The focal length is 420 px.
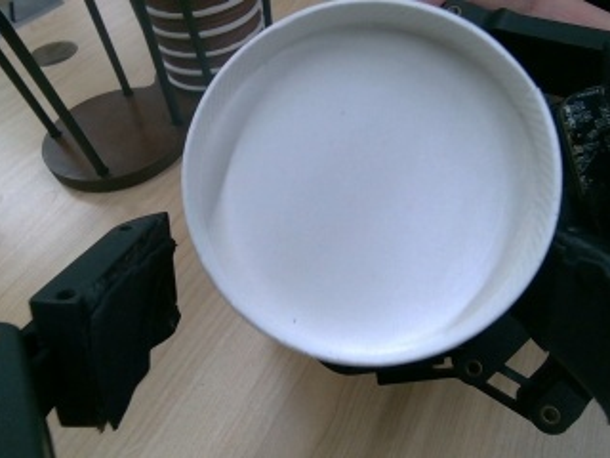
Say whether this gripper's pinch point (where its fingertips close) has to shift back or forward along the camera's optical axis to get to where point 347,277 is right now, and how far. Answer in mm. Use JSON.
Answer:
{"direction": "back", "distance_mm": 44}

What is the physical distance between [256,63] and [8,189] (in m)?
0.298

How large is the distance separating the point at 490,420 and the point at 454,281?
0.144 meters

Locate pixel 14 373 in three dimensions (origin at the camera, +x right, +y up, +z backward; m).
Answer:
(-0.047, -0.023, -0.066)

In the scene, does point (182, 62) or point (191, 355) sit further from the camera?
point (182, 62)

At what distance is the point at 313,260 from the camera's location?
0.069 m

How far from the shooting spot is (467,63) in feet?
0.219

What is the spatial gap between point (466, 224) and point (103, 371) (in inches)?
2.88

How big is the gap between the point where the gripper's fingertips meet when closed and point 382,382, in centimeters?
6.4

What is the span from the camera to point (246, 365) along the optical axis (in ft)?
0.652

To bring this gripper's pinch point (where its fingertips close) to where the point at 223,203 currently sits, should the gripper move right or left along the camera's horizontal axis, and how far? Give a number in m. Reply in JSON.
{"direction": "left", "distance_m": 0.023}

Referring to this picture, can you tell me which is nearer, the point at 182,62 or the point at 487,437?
the point at 487,437

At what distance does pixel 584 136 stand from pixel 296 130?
0.077 meters

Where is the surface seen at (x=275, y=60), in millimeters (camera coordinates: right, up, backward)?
(-5, 29, -70)

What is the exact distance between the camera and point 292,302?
0.068 m

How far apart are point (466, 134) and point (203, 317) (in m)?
0.180

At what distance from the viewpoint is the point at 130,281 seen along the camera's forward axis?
89mm

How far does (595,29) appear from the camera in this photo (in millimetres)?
111

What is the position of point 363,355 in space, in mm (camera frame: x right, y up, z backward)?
(9, -19, -62)

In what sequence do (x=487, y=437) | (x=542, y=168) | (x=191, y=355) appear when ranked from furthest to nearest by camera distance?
(x=191, y=355) > (x=487, y=437) > (x=542, y=168)

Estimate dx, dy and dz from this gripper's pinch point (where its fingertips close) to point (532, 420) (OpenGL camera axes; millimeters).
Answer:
(56, -53, -7)

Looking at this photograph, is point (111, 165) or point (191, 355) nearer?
point (191, 355)

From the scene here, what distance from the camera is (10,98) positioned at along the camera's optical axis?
1.194 ft

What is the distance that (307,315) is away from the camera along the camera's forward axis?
0.067 meters

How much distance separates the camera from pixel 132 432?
18.3 cm

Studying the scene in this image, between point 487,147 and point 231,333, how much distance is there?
171mm

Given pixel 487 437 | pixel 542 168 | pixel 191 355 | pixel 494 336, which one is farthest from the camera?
pixel 191 355
